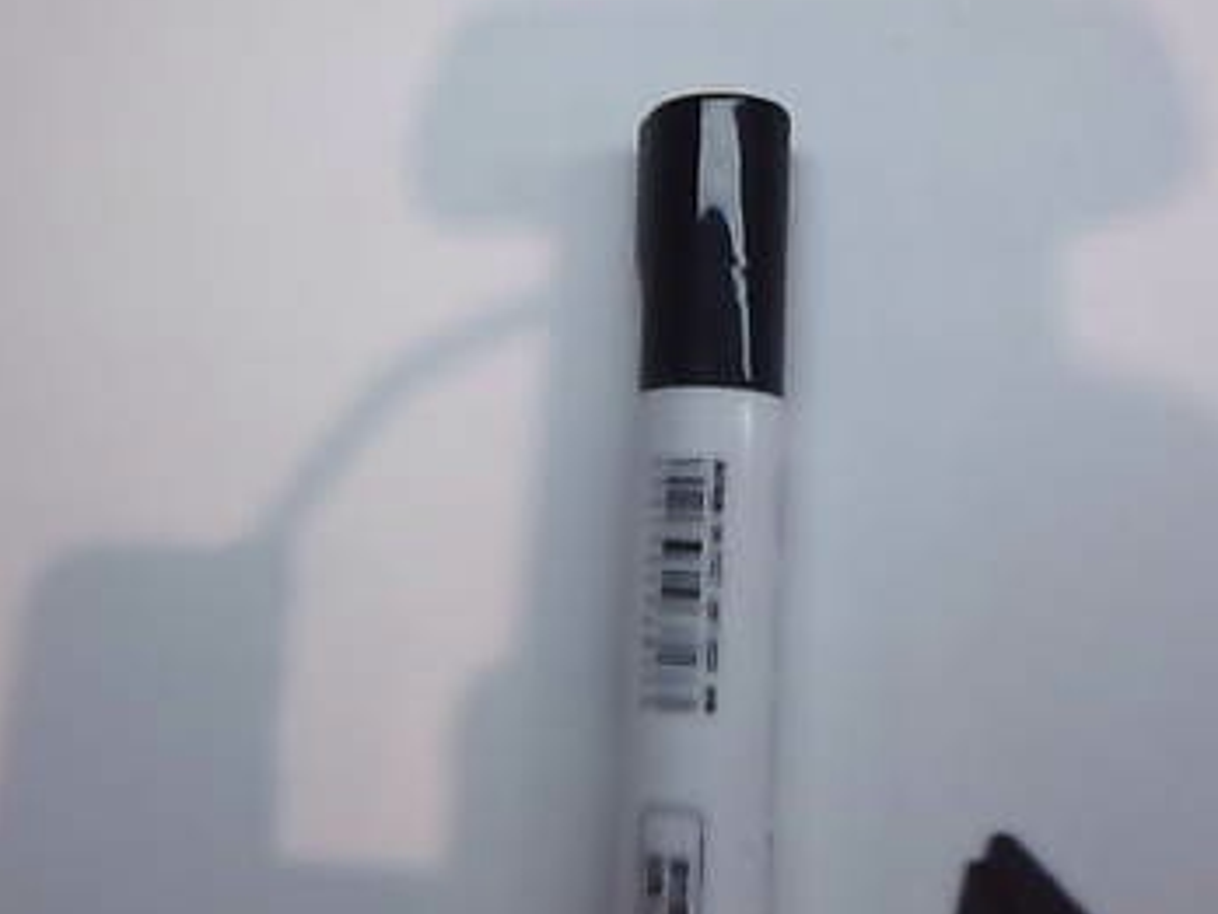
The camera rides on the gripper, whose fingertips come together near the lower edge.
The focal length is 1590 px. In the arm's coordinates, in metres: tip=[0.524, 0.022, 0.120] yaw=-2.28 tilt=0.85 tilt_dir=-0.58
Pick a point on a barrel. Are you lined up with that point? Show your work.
Barrel: pixel (691, 635)
Where the gripper would land, going straight down: (589, 840)
Gap right in the image ≈ 0.012 m
Gap up in the image ≈ 0.020 m
Image right, in the arm's axes = (cos(yaw), sin(yaw)) = (cos(-2.28), sin(-2.28)) = (-0.651, -0.759)
Image up, in the arm's axes = (-sin(yaw), cos(yaw)) = (0.759, -0.651)
Move = gap right * image right + gap up * image up = 0.012 * (-0.651, -0.759) + 0.020 * (0.759, -0.651) = (0.007, -0.022) m
New position = tip + move = (0.524, 0.022) + (0.007, -0.022) = (0.531, 0.000) m
Distance to move = sqrt(0.007^2 + (-0.022)^2) = 0.023 m
Lined up (within 0.02 m)? 0.023 >= 0.02, so no
